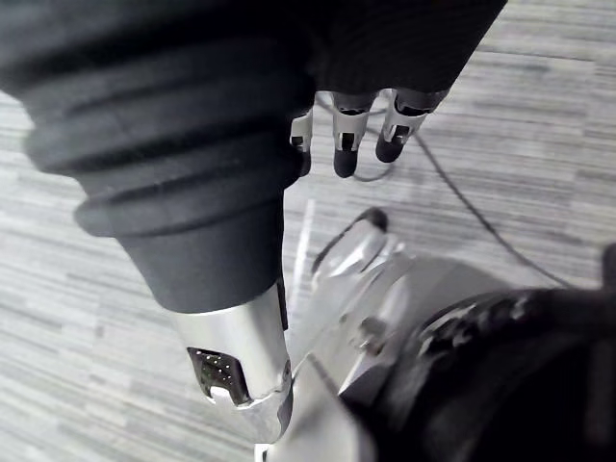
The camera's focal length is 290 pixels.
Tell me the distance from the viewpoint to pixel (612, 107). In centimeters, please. Close to 48.0 centimetres.
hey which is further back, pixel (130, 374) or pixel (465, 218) Pixel (130, 374) is more distant.
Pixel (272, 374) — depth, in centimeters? 7.9 centimetres from the camera.
